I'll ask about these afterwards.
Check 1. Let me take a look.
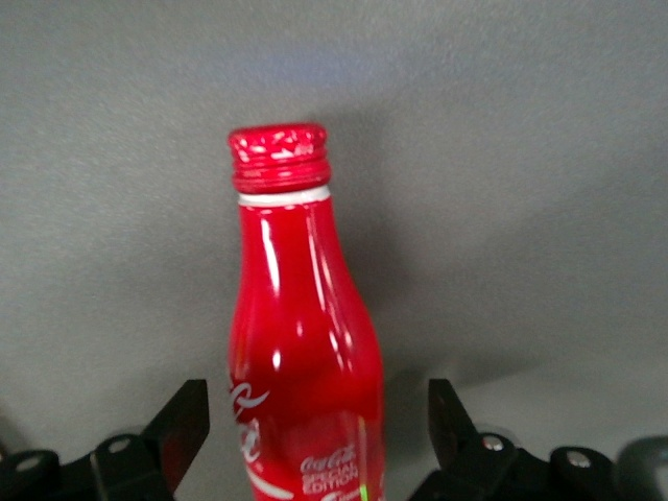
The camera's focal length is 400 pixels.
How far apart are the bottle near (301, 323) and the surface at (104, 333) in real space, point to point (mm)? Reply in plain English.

Going straight from the bottle near (301, 323) to the surface at (104, 333) covers 106 mm.

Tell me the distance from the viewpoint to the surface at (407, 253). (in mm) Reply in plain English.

Relative to the camera, the surface at (407, 253) sits at a depth of 157 mm.

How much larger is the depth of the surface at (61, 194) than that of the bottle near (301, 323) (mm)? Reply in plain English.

Compared with the bottle near (301, 323), the surface at (61, 194) is farther from the lens by 35 mm.

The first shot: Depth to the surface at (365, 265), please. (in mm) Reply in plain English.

The surface at (365, 265) sits 157 mm from the camera.

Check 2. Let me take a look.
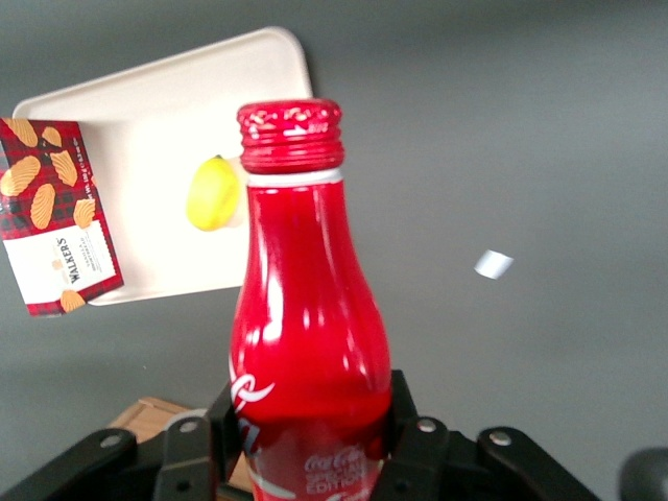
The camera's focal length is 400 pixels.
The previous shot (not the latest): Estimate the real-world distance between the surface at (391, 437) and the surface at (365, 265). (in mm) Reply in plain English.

Taking depth into account, the surface at (391, 437) and the surface at (365, 265) are 86 mm apart.

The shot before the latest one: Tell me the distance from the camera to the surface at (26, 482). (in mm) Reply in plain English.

The scene depth at the surface at (26, 482) is 86 mm.

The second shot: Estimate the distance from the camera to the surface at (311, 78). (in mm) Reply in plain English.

The distance from the camera to the surface at (311, 78) is 421 mm.

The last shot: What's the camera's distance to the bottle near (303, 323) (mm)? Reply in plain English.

Relative to the camera, the bottle near (303, 323) sits at a depth of 105 mm.

